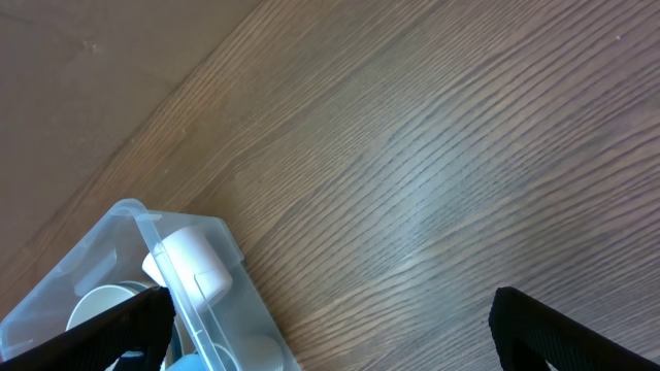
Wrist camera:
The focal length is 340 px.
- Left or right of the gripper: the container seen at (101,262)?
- left
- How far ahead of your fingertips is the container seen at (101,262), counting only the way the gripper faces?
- 9.4 inches
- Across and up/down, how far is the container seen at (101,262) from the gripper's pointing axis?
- left: 10.4 inches, down: 6.8 inches
